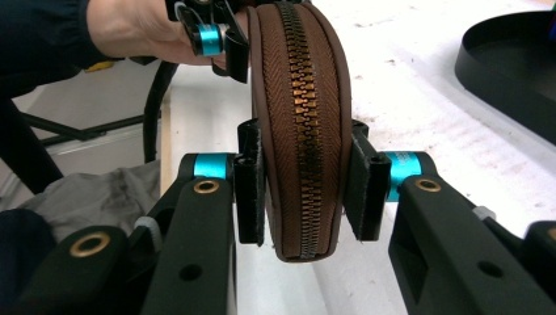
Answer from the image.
Quick one: the surface at 417,83 or the surface at 325,272, which is farther out from the camera?
the surface at 417,83

I want to know how far the surface at 192,78 is from the pouch at pixel 298,84. If something is missing from the image, reply null.
approximately 12.7 inches

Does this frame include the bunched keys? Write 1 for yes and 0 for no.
0

Is the surface at 238,45 further away from the camera than the surface at 228,260? Write 1 for yes and 0 for no.
1

